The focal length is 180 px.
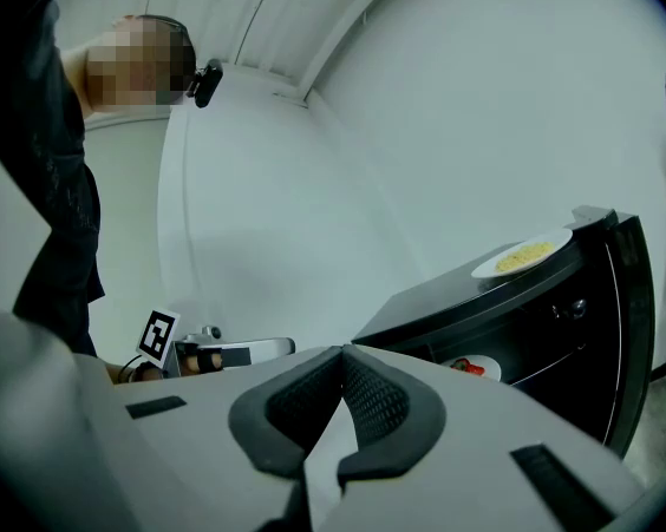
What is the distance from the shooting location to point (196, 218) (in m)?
0.54

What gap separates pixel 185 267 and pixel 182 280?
43 mm

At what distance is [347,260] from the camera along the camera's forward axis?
0.84 m

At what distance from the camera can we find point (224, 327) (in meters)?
0.49

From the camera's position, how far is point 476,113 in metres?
0.47

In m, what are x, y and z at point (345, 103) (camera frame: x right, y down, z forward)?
(0.065, -1.123, 0.964)

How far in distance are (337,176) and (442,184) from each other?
0.63m

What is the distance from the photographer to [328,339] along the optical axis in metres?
0.65

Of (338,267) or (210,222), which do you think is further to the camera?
(338,267)

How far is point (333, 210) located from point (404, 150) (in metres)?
0.50

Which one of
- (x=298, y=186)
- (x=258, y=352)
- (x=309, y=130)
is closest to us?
(x=258, y=352)

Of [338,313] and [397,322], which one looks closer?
[397,322]

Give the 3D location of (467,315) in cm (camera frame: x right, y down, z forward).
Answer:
(16.0, 6.2, 17.8)

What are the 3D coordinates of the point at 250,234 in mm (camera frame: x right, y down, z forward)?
(-309, -117, 637)

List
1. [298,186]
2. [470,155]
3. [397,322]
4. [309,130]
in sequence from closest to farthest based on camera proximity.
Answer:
[397,322], [470,155], [298,186], [309,130]

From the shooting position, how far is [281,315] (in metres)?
0.59

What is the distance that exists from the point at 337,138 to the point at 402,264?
0.96m

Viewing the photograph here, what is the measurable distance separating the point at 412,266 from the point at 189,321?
0.97m

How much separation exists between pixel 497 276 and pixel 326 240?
0.70 metres

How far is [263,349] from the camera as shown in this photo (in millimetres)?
183

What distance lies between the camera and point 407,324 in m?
0.21

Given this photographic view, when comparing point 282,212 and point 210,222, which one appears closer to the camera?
point 210,222

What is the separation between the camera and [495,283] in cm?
17.2
